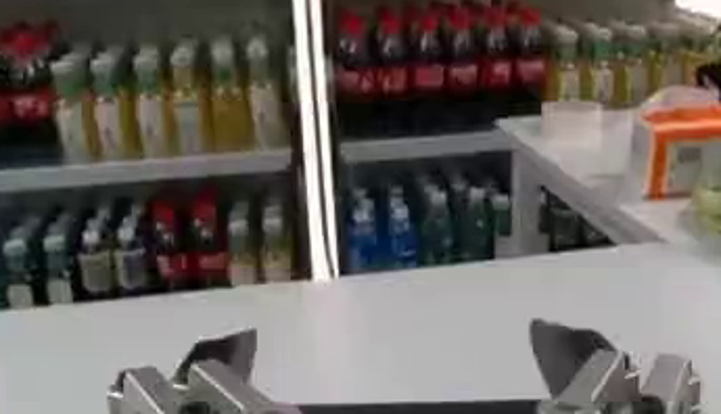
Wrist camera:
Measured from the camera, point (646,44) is 55.4 inches away.
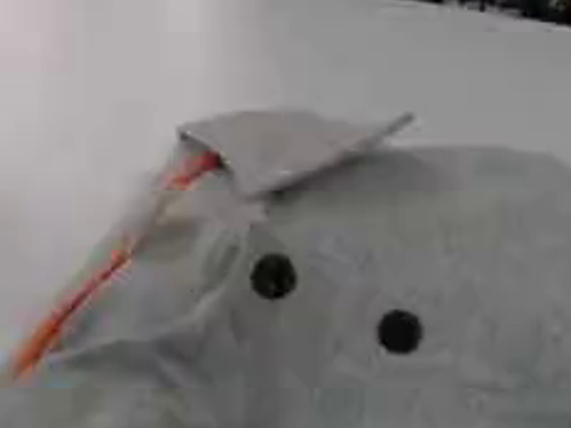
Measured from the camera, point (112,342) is 9.3 inches away.
